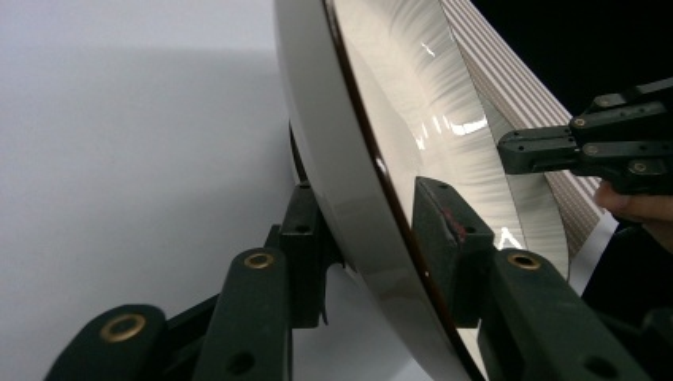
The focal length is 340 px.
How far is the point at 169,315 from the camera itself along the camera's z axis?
4.72 inches

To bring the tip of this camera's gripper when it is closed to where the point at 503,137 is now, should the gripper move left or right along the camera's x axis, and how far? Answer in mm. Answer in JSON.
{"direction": "right", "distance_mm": 92}

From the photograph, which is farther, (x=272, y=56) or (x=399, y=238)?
(x=272, y=56)

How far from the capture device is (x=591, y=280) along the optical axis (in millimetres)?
273

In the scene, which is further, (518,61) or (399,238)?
(518,61)

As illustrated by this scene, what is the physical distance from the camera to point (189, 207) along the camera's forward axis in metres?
0.144

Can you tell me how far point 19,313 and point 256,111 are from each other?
0.129 m

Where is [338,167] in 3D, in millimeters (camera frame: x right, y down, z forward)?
(1, -4, 64)

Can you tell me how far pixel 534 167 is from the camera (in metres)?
0.199

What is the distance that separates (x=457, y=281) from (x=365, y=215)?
1.11 inches

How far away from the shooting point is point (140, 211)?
133mm

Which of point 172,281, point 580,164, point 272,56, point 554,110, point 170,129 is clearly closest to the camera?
point 172,281

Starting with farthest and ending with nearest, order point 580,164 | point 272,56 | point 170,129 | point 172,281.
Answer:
point 272,56, point 580,164, point 170,129, point 172,281

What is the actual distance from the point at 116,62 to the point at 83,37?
0.019 metres

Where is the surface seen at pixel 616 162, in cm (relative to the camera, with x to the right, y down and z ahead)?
(15.3, -1.5, 18.6)

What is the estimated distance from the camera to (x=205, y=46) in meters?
0.196

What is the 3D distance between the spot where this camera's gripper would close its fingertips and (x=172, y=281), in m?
0.077

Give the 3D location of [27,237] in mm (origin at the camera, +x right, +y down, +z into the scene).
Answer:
(-100, 15, 111)

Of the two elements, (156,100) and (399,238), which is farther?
(156,100)

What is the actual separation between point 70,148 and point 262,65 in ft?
0.379

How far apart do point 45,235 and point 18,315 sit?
25 mm

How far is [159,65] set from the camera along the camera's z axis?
173 millimetres

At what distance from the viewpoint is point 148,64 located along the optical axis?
0.559ft

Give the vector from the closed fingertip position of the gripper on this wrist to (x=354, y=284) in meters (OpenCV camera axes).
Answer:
(-0.001, 0.038, 0.050)

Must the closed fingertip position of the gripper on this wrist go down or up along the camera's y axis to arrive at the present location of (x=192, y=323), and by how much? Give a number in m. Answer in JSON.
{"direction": "down", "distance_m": 0.019}

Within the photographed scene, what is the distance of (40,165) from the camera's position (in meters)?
0.124

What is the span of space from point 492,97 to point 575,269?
0.183 m
